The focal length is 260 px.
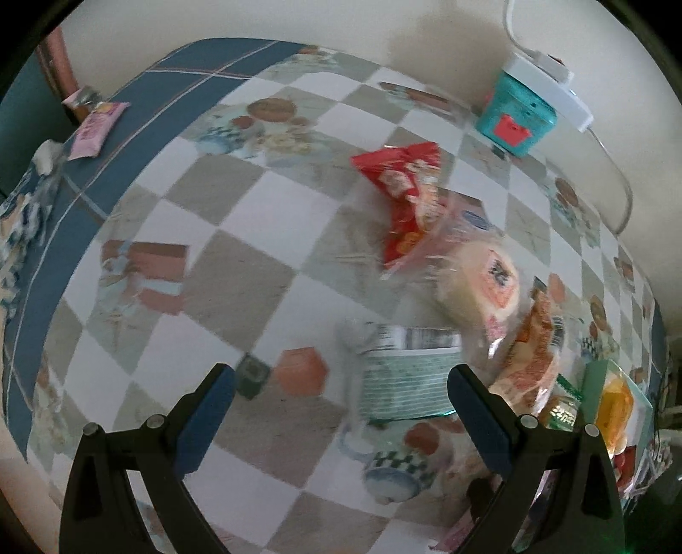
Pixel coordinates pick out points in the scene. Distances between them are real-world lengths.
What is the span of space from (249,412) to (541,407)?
0.624 ft

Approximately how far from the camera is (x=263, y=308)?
6.11 inches

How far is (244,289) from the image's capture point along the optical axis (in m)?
0.16

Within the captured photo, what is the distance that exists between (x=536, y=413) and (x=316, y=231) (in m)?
0.20

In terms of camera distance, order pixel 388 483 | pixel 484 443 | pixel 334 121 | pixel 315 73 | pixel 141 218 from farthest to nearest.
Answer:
pixel 315 73 → pixel 334 121 → pixel 141 218 → pixel 388 483 → pixel 484 443

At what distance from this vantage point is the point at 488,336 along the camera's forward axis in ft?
0.43

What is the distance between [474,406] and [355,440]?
0.09 m

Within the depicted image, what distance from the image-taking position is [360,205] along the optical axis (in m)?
0.18

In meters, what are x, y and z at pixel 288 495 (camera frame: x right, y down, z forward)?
(-0.032, 0.125, 0.124)

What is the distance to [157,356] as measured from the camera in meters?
0.14

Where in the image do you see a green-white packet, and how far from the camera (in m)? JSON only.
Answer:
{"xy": [405, 375], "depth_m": 0.127}

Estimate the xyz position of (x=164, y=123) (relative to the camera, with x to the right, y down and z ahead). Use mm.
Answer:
(-188, -182, 190)

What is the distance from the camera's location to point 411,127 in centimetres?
22.2

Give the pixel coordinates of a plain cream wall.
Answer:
(298, 21)

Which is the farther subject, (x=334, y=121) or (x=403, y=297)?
(x=334, y=121)

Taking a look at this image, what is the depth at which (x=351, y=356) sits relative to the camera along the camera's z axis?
15.5cm

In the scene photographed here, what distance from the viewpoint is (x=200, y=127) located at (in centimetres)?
19.1

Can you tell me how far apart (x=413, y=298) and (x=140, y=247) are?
0.20 m

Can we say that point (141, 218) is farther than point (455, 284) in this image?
Yes
